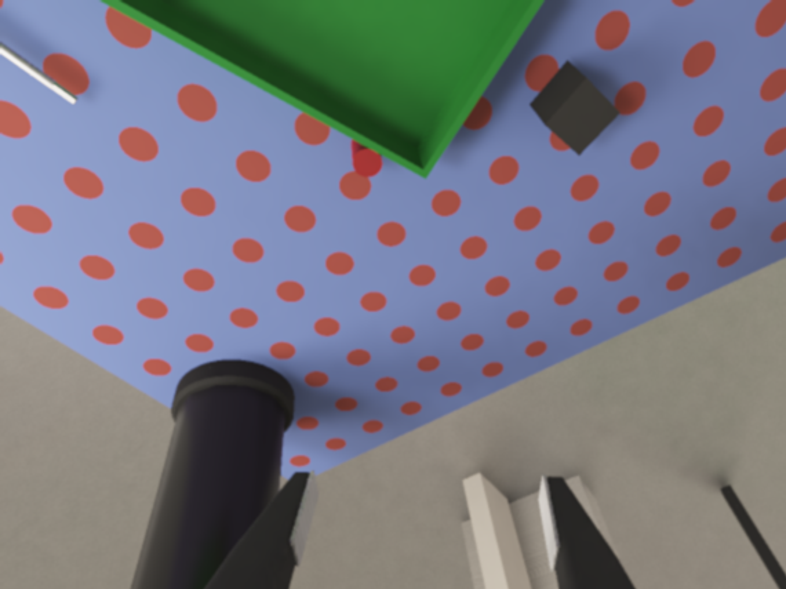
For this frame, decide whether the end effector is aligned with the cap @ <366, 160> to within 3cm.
no
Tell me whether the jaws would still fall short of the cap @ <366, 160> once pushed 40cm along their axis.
no
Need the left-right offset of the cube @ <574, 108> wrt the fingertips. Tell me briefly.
6.9cm to the right, roughly.
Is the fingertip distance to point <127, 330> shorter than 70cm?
yes
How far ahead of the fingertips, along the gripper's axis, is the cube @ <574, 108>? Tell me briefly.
The cube @ <574, 108>: 19.7cm.
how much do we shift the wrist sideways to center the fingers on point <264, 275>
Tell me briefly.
Estimate: 11.8cm to the left.
